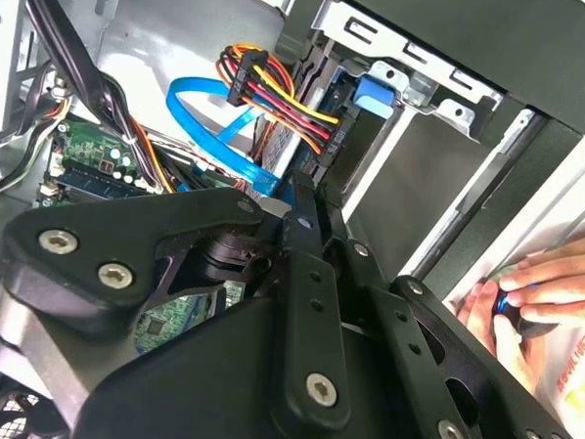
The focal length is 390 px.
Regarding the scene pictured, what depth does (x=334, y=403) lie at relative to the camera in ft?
0.201

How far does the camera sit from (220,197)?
4.25 inches

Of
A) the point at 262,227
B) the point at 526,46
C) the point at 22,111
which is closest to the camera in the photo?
the point at 262,227

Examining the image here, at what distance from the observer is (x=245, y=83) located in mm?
166

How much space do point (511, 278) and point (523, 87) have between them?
304 millimetres

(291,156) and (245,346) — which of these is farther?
(291,156)

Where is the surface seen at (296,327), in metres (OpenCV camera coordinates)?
(0.001, 0.020, 0.072)

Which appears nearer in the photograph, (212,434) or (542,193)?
(212,434)

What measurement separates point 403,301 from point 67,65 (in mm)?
182

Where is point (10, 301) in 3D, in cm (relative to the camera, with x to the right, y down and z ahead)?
(-4.8, 1.4, 6.4)

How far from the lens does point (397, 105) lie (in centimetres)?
17.4

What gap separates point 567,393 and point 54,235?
65.8cm

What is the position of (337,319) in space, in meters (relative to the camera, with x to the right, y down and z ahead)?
(0.009, 0.021, 0.080)

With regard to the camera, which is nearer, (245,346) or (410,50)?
(245,346)

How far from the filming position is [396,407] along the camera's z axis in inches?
2.85

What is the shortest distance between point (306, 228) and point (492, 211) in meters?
0.103

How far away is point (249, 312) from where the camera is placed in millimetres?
81

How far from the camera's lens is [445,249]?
18.6cm

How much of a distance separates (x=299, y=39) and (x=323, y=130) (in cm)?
4.0

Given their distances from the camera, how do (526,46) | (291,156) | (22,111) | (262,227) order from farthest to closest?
1. (22,111)
2. (291,156)
3. (526,46)
4. (262,227)

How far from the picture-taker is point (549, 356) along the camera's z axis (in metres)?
0.524

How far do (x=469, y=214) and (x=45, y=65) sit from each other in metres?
0.237

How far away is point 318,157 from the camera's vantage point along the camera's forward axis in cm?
17.1
